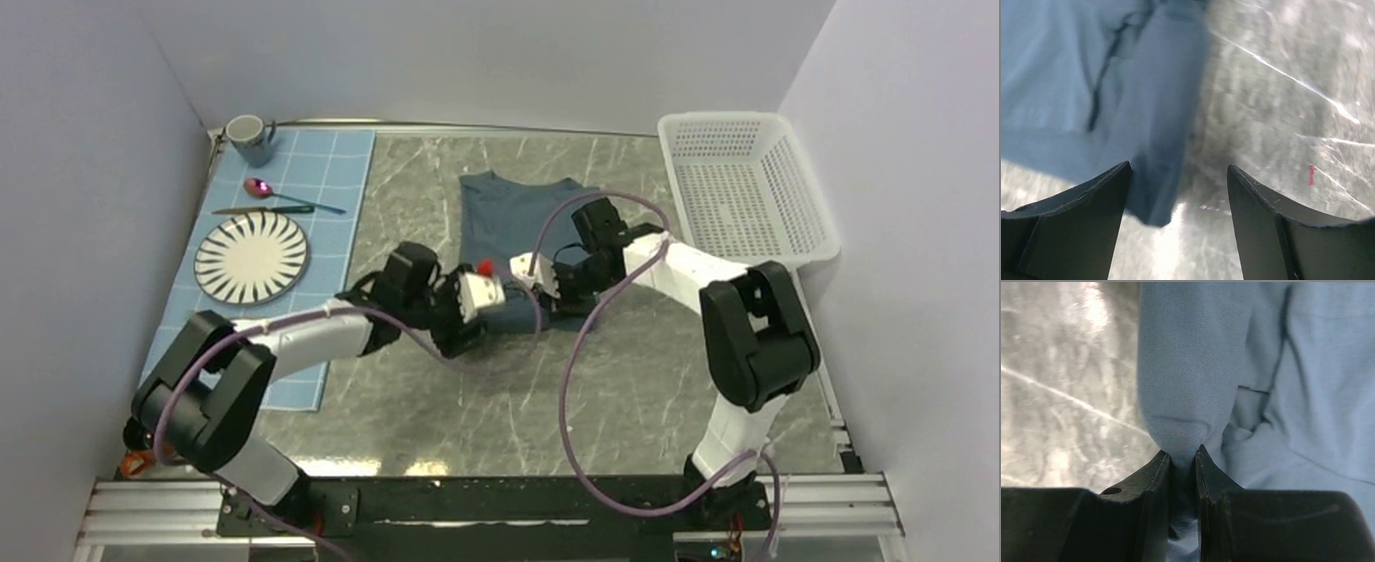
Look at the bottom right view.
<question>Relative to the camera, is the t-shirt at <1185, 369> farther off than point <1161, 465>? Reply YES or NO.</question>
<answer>YES</answer>
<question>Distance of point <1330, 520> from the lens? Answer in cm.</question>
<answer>Roughly 3.1cm.</answer>
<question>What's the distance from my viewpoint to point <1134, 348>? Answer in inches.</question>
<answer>6.2in, roughly.</answer>
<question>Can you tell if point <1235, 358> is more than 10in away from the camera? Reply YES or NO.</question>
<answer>NO</answer>
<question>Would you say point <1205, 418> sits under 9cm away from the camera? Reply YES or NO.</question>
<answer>NO</answer>
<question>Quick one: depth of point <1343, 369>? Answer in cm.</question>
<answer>About 16.3cm.</answer>
